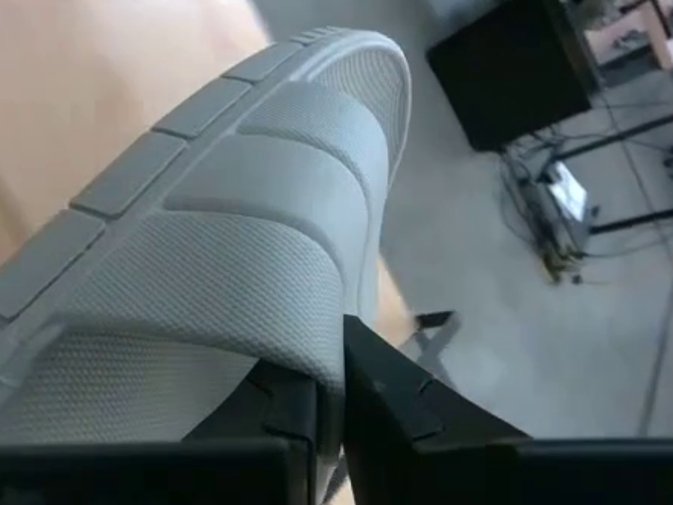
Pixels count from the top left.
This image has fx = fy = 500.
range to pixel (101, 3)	0.245 m
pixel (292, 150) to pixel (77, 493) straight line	0.087 m
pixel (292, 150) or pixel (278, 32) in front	pixel (292, 150)
